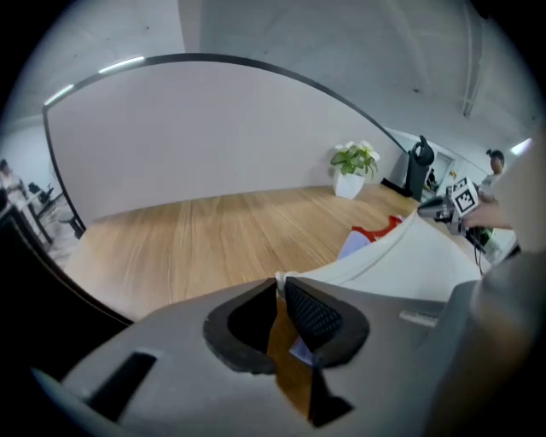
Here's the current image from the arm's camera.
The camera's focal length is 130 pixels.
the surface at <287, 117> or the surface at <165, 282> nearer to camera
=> That would be the surface at <165, 282>.
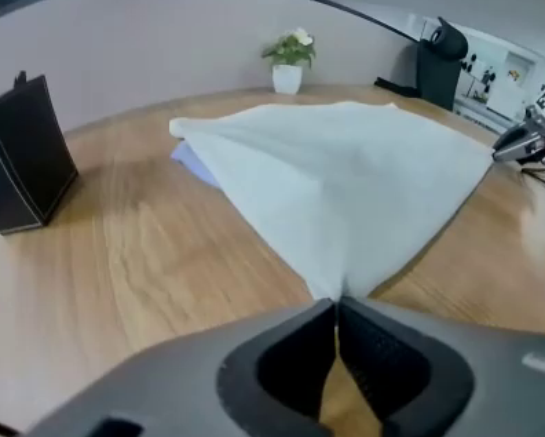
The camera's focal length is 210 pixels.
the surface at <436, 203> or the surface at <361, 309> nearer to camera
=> That would be the surface at <361, 309>.
